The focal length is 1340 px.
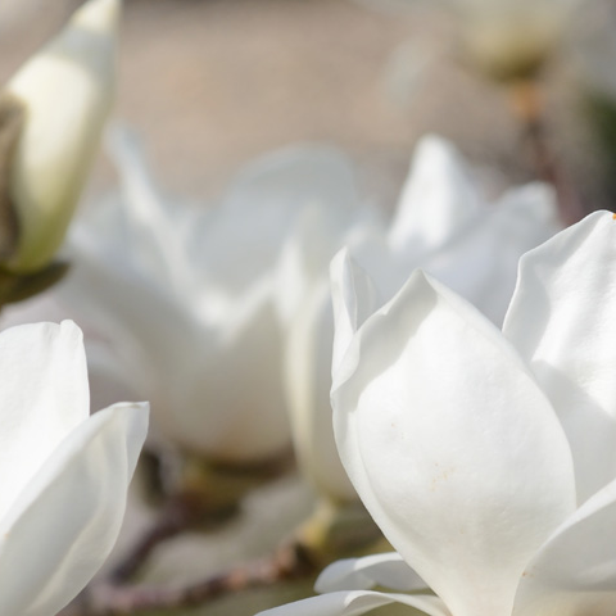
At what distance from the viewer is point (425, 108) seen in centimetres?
411

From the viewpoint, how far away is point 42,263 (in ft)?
1.77

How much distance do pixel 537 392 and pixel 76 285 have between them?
34 centimetres

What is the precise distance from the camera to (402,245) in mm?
562

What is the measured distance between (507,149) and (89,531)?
3.11 meters

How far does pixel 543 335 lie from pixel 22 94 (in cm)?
25

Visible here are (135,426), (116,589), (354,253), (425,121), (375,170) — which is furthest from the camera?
(425,121)

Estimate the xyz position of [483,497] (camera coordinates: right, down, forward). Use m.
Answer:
(0.04, 0.05, 0.33)

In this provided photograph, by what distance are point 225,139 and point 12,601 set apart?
4.19 m

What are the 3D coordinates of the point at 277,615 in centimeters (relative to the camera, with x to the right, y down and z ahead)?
(-1, 8, 35)

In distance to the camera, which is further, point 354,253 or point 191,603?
point 191,603

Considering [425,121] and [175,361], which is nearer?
[175,361]

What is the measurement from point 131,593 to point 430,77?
376 cm

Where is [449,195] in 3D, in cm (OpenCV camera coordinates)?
(6, -5, 58)

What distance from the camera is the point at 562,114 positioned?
148 inches

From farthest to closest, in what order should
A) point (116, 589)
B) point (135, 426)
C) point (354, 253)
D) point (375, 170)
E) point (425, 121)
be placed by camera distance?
1. point (425, 121)
2. point (375, 170)
3. point (116, 589)
4. point (354, 253)
5. point (135, 426)

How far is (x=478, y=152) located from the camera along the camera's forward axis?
126 inches

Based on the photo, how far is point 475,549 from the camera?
34 centimetres

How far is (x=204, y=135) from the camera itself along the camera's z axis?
448 cm

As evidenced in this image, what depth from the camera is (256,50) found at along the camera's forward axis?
513 cm

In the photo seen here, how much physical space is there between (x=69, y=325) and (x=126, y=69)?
4.65 metres

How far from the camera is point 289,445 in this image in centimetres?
65

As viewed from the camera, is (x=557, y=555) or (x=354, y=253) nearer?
(x=557, y=555)
